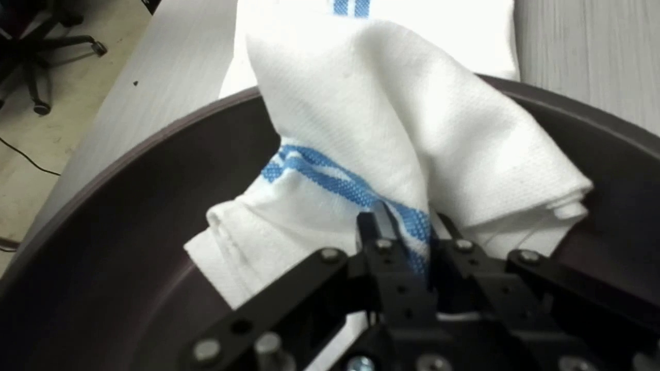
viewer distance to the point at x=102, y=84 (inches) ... 66
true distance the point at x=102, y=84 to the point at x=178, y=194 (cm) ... 184
